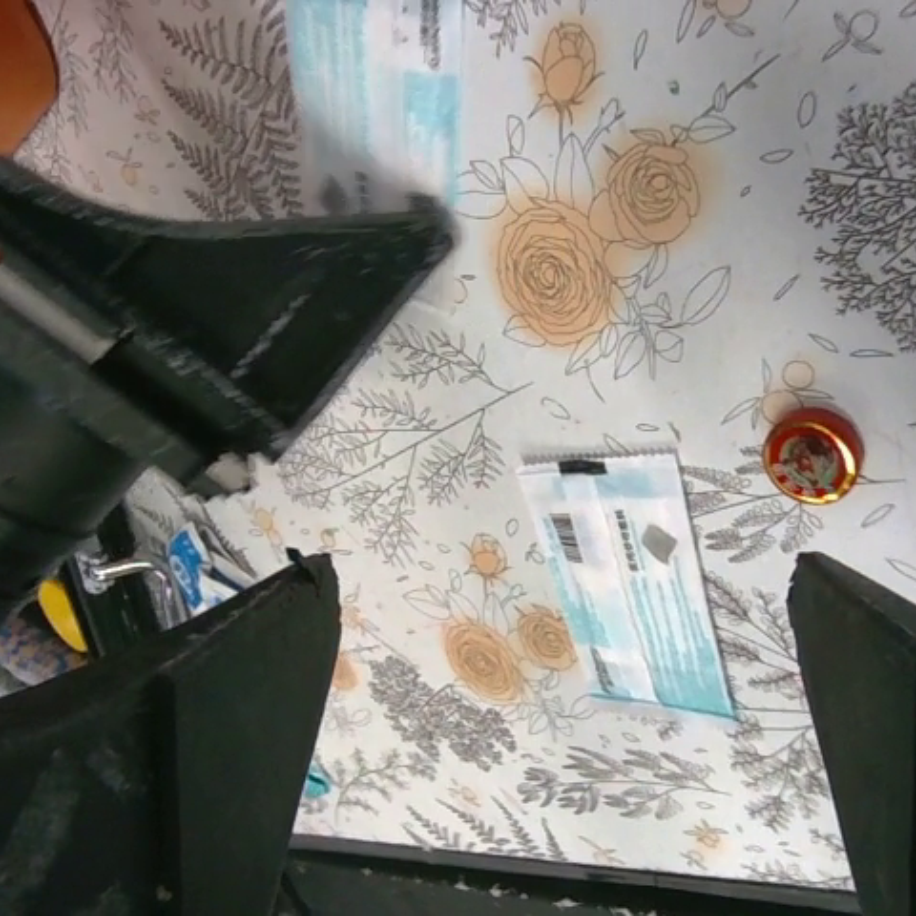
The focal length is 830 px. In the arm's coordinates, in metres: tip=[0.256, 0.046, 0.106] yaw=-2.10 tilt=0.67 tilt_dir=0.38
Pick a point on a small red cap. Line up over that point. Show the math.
Small red cap: at (811, 447)
Going straight down, the gripper lands at: (762, 386)
Error right in the image ≈ 0.018 m
Error up in the image ≈ -0.010 m
Image right, in the arm's axes = (cos(yaw), sin(yaw)) = (cos(-2.10), sin(-2.10)) = (-0.505, -0.863)
Image up, in the arm's axes = (-sin(yaw), cos(yaw)) = (0.863, -0.505)
Move = error right * image right + error up * image up = 0.018 * (-0.505, -0.863) + (-0.010) * (0.863, -0.505) = (-0.018, -0.010) m
New position = tip + move = (0.256, 0.046) + (-0.018, -0.010) = (0.238, 0.036) m
Length of the move = sqrt((-0.018)^2 + (-0.010)^2) = 0.021 m
Already lined up (within 0.02 m)? 0.021 >= 0.02, so no
